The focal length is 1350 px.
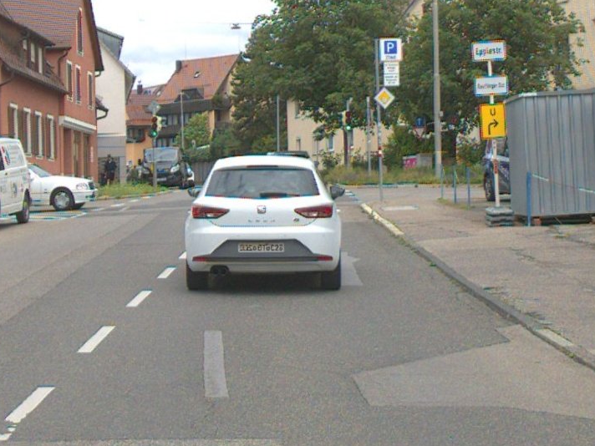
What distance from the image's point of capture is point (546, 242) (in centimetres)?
2028

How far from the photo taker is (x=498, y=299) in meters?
13.8

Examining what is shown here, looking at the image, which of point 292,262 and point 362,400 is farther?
point 292,262

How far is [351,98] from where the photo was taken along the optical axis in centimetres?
6160

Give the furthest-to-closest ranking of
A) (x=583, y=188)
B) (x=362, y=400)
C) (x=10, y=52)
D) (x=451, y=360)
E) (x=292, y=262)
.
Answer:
(x=10, y=52), (x=583, y=188), (x=292, y=262), (x=451, y=360), (x=362, y=400)

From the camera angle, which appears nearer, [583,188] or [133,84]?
[583,188]

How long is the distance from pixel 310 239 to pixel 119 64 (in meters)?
64.2

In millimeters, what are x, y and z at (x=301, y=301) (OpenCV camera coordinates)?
(37, 777, 14135)

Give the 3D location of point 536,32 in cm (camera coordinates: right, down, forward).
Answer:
(947, -724, 5356)

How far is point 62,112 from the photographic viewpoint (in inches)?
2265

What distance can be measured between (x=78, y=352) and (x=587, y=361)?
3.90 meters

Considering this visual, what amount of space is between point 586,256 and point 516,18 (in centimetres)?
3868

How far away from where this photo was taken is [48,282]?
16.7m

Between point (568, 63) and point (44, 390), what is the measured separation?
5029 cm

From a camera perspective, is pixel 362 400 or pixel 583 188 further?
pixel 583 188

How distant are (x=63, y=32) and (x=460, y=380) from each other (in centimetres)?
5106

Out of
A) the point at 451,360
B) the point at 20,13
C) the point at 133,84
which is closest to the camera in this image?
the point at 451,360

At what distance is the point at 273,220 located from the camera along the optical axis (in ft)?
46.1

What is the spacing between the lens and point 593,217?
23.5 meters

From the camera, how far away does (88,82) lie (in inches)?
2477

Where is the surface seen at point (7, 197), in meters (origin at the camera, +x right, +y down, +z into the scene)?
(-6.41, -0.54, 29.65)

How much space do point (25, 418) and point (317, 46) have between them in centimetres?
5911

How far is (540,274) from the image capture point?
1601cm
